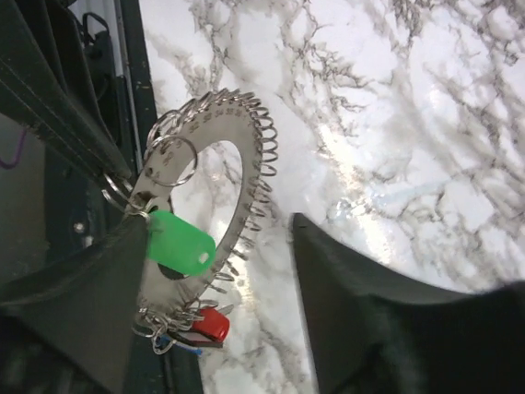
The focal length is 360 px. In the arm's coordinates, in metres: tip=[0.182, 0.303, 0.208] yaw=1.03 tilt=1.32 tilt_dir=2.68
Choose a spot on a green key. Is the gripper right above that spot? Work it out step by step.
Green key: at (180, 246)
Spot straight below the gripper: (290, 284)
Offset right in the image: about -0.021 m
Offset up in the image: about -0.006 m (as if seen from straight overhead; perspective puts the point's pixel above the landing spot)
Image right, in the arm's axes = (cos(yaw), sin(yaw)) = (cos(1.03), sin(1.03)) = (0.515, 0.857)
Image up, in the arm's axes = (-sin(yaw), cos(yaw)) = (-0.857, 0.515)
Move = offset right * image right + offset up * image up = -0.021 * (0.515, 0.857) + (-0.006) * (-0.857, 0.515) = (-0.006, -0.021) m
Goal = tip + move = (0.182, 0.303) + (-0.006, -0.021) = (0.176, 0.282) m
Length of the move = sqrt((-0.006)^2 + (-0.021)^2) = 0.022 m
Lined up (within 0.02 m)? 0.022 >= 0.02, so no
